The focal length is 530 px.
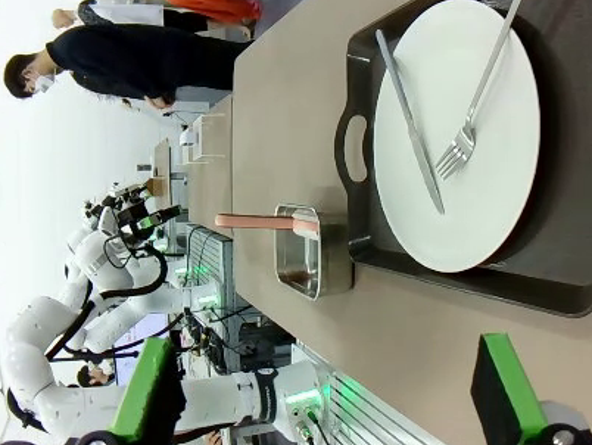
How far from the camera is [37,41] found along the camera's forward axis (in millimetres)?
4098

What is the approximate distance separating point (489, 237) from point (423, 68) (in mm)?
196

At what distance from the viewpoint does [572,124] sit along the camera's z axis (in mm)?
366

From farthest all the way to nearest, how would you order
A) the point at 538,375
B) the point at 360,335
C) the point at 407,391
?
the point at 360,335, the point at 407,391, the point at 538,375

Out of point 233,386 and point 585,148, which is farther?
point 233,386

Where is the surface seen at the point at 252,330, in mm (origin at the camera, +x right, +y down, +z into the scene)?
(-204, 500, 2436)

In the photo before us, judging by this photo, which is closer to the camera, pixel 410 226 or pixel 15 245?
pixel 410 226

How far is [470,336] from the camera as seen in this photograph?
0.493 metres

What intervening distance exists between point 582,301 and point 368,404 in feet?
2.401

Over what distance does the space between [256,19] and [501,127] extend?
4263 millimetres

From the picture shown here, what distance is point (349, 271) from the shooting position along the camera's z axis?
714 millimetres

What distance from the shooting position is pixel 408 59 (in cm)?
54.2

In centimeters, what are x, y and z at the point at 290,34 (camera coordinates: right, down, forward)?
(-1.3, -34.4, 94.1)

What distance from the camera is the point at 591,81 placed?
0.344 meters

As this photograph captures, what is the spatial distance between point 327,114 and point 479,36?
381mm

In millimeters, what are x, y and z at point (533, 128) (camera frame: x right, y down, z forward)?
(182, -72, 378)

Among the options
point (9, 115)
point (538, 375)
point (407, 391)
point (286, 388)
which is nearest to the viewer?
point (538, 375)

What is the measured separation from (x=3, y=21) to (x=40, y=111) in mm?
894

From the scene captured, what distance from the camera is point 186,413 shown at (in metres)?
1.057

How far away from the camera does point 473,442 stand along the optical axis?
0.486 metres

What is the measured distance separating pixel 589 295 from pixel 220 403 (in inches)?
36.19

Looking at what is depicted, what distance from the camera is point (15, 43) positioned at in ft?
13.168
